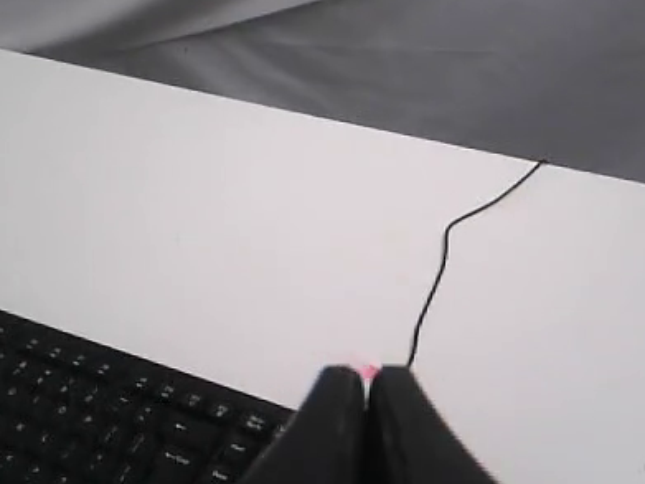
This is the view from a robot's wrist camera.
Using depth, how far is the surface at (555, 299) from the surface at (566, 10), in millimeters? roughly 701 millimeters
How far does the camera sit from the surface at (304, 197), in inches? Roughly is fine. roughly 27 inches
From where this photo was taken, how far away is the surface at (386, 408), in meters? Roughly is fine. roughly 0.10 meters
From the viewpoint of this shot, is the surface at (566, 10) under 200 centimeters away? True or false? true
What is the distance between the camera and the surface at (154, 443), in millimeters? roughly 465 millimeters
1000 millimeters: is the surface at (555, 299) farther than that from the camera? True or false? false
